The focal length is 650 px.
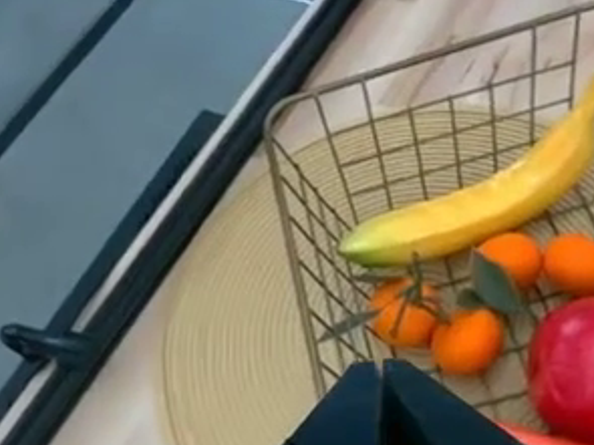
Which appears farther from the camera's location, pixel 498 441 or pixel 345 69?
pixel 345 69

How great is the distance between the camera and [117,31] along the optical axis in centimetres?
207.3

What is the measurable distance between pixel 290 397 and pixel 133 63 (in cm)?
172.2

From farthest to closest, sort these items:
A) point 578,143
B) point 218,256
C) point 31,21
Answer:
1. point 31,21
2. point 218,256
3. point 578,143

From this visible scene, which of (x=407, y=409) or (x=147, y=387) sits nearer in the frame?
(x=407, y=409)

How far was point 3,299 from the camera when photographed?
1.609 metres

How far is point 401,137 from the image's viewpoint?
0.514m

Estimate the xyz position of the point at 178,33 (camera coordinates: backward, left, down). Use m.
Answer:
(-1.996, 0.350, -0.557)

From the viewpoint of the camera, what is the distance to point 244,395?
1.400 ft

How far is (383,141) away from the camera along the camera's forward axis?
516mm

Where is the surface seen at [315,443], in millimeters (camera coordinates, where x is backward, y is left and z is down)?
(-72, -2, 25)

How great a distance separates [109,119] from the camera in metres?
1.862

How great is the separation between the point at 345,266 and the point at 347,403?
0.377 m

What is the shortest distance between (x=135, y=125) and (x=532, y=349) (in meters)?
1.613

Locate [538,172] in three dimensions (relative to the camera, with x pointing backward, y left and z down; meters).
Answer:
(-0.401, -0.149, -0.031)

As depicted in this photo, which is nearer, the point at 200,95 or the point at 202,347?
the point at 202,347

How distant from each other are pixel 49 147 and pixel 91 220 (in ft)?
1.068

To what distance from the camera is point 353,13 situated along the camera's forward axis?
0.604 meters

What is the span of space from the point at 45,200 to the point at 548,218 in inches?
61.33

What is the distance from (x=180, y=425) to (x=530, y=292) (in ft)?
0.805

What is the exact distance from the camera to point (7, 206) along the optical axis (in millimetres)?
1778

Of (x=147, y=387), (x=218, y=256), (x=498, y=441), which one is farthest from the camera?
(x=218, y=256)

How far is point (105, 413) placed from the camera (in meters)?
0.445
